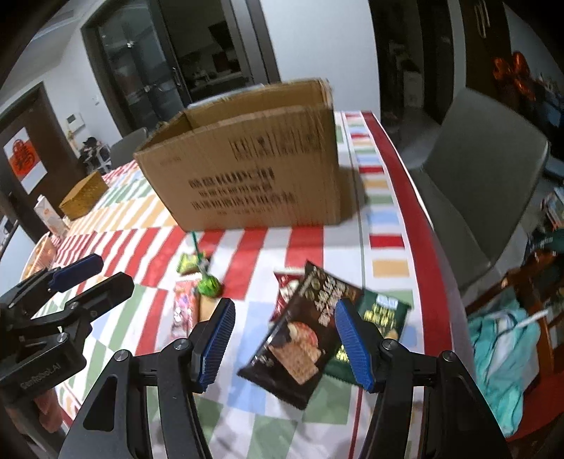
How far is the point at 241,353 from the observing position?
184 mm

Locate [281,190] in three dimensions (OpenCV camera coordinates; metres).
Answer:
(-0.004, -0.055, 0.222)

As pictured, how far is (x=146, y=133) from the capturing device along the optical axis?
0.715 meters

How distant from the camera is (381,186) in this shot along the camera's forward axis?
29.1cm

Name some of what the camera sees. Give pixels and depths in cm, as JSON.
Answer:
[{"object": "dark glossy biscuit packet", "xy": [303, 335], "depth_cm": 16.4}]

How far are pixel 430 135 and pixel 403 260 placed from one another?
2478 millimetres

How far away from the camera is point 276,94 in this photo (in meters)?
0.255

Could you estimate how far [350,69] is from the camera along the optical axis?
0.914 metres

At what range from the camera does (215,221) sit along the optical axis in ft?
0.926

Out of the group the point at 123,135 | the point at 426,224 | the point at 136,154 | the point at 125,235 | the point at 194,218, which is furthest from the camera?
the point at 123,135

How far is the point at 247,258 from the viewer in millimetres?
257

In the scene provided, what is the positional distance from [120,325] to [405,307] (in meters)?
0.350

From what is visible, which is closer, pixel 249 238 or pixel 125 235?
pixel 249 238

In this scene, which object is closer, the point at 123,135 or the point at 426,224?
the point at 426,224

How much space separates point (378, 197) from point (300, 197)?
4.87 inches

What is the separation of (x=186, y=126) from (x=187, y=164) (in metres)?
0.151

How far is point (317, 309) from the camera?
0.578ft

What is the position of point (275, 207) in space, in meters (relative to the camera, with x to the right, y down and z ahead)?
(-0.011, -0.041, 0.245)
